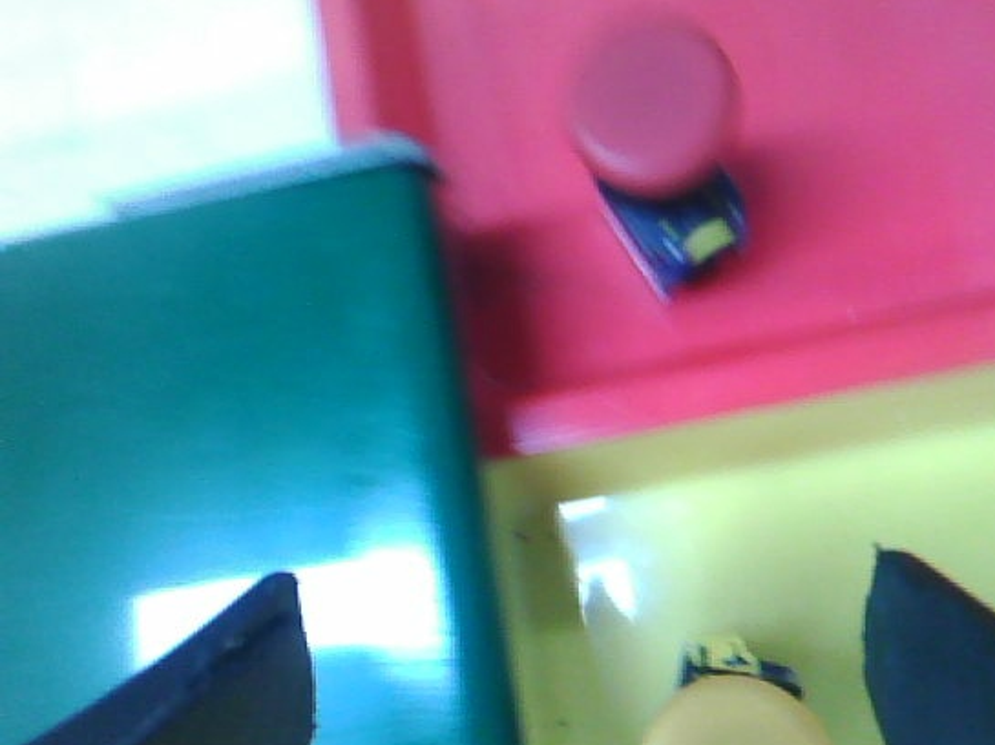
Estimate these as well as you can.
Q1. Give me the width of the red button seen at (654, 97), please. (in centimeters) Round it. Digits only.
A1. 3

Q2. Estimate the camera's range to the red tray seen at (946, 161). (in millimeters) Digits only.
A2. 261

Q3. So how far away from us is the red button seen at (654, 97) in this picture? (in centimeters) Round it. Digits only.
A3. 19

